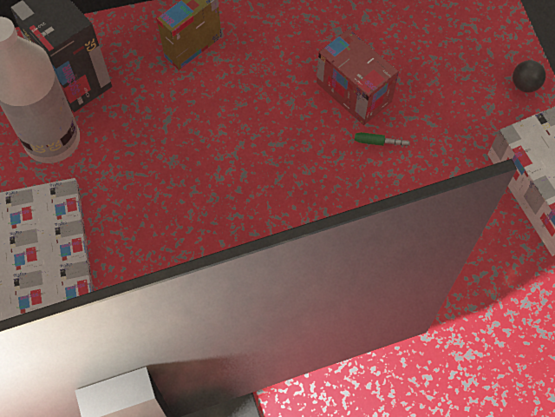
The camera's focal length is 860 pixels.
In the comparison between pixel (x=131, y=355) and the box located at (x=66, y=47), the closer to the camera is pixel (x=131, y=355).
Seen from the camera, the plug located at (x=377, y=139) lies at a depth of 1033 mm.
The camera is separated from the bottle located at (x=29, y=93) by 900 mm.
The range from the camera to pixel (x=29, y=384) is 595 mm.
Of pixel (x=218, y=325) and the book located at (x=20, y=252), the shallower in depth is pixel (x=218, y=325).
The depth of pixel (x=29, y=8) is 968 mm.
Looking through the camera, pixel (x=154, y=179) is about 1025 mm away.
